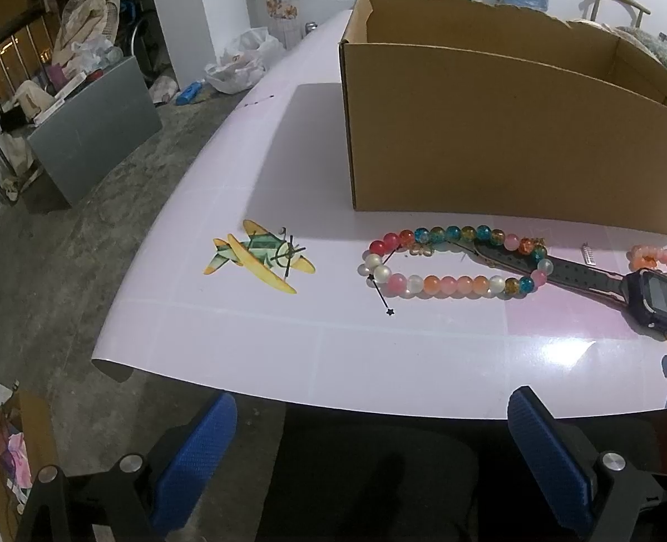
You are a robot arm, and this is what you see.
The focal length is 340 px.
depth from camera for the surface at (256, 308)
187 millimetres
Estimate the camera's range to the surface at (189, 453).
74 millimetres
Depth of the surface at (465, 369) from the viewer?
154 millimetres
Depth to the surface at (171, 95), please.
1523 millimetres
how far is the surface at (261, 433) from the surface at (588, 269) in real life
621 millimetres
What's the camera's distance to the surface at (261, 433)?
607 millimetres
